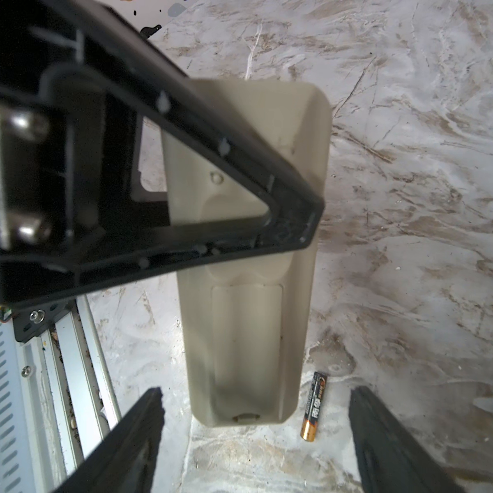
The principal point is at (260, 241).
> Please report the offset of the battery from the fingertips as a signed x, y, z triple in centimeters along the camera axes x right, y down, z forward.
(4.3, 6.1, 10.9)
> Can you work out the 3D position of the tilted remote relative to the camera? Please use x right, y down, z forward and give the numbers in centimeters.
(-0.5, 3.3, 9.9)
